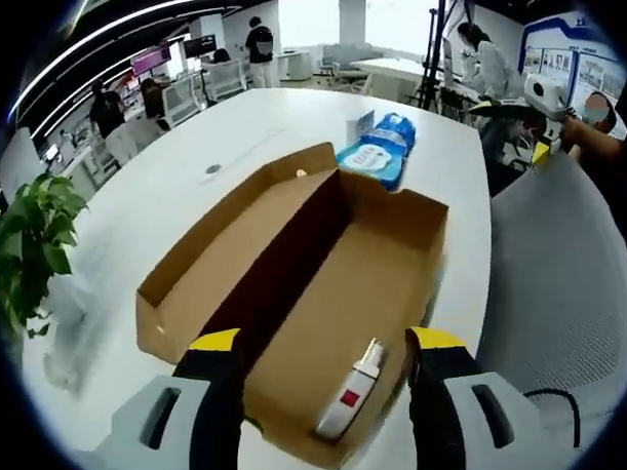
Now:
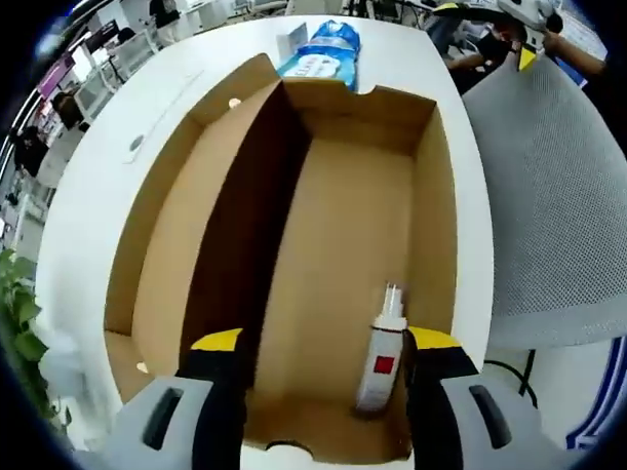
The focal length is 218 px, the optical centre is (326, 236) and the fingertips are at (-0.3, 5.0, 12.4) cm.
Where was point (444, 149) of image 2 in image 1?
[442, 250]
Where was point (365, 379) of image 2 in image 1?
[331, 406]
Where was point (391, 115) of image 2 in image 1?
[411, 214]
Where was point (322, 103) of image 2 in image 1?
[364, 193]
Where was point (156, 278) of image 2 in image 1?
[201, 279]
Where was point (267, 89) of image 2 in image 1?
[325, 173]
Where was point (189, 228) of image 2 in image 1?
[237, 257]
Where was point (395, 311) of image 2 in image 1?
[373, 361]
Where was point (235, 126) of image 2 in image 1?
[297, 195]
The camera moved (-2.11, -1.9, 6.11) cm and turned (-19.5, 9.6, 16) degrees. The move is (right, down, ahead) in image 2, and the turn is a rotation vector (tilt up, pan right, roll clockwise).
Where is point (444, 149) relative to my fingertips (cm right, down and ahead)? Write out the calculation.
Match in image 1: (442, 250)
Lens distortion: too large to triangulate
Estimated depth ≈ 14.1 cm
Right of the camera ≈ 9.2 cm
Down from the camera ≈ -6.7 cm
Offset = (right, down, depth) - fingertips = (9.2, -6.7, 14.1) - (-0.3, 5.0, 12.4) = (9.5, -11.7, 1.7) cm
Between the fingers? no
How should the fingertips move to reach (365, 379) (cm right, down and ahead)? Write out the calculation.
Match in image 1: (331, 406)
Lens distortion: too large to triangulate
Estimated depth ≈ 14.4 cm
Right of the camera ≈ 3.1 cm
Down from the camera ≈ 11.4 cm
Offset = (right, down, depth) - fingertips = (3.1, 11.4, 14.4) - (-0.3, 5.0, 12.4) = (3.4, 6.4, 2.0) cm
Between the fingers? no
